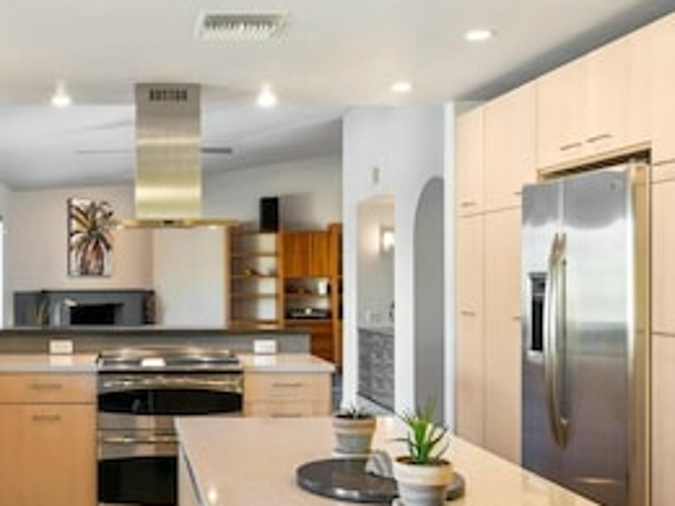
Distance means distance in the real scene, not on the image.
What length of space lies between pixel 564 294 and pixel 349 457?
6.02ft

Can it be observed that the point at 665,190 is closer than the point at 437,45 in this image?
Yes

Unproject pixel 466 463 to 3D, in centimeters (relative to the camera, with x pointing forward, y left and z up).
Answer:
(211, -30, -53)

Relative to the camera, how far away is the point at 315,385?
4.30m

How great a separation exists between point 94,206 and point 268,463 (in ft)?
29.2

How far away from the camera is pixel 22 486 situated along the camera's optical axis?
3888mm

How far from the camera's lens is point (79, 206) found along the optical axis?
33.4 ft

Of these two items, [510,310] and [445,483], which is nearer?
[445,483]

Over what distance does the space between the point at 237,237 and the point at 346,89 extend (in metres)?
5.86

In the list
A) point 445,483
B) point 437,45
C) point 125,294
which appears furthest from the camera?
point 125,294

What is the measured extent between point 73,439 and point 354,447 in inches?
99.5

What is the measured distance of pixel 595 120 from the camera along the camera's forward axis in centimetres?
357

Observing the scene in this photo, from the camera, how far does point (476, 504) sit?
5.64 feet

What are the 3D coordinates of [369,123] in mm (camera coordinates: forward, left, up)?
(7334, -231, 1151)

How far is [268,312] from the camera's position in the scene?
10.3 meters

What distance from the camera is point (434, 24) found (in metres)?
3.57

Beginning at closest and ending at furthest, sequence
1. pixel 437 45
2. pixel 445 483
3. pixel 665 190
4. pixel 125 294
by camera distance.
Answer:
pixel 445 483 → pixel 665 190 → pixel 437 45 → pixel 125 294

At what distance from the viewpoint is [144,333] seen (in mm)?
4719

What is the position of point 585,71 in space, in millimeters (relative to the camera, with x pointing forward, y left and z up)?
(3635, -973, 749)

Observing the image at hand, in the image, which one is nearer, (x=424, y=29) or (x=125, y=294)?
(x=424, y=29)

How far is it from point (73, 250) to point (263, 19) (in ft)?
25.1

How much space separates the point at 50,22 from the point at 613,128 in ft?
7.52

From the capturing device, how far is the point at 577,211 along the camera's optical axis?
3499mm
